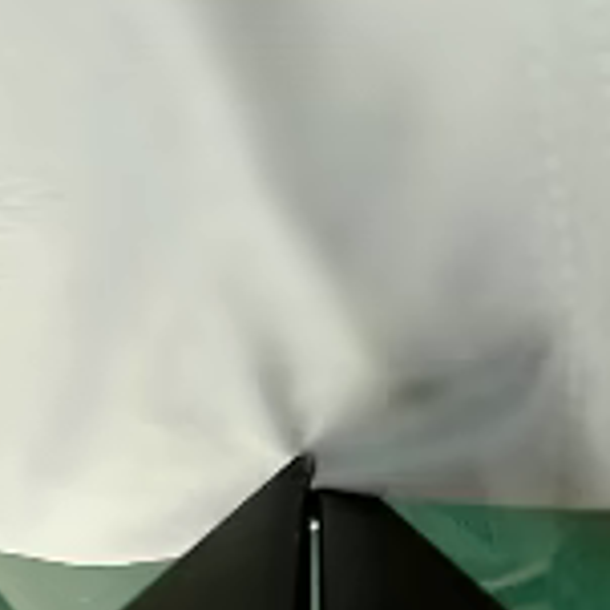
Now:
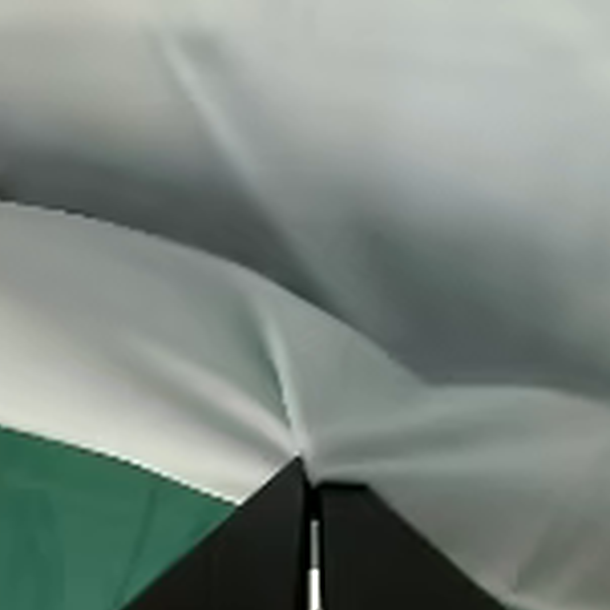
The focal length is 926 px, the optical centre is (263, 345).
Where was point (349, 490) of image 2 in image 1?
on the gripper
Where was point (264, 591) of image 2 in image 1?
on the gripper
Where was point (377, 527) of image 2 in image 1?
on the gripper
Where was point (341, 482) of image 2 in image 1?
on the gripper
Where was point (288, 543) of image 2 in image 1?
on the gripper
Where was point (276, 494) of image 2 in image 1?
on the gripper
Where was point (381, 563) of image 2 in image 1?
on the gripper
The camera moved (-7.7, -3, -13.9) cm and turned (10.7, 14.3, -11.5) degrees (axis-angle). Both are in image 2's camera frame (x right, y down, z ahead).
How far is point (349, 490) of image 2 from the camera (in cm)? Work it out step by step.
Match in image 1: it moves with the camera, so can't triangulate
Depth by eye: about 15.0 cm
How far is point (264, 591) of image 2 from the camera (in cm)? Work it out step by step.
Match in image 1: it moves with the camera, so can't triangulate
Depth by eye: about 11.3 cm
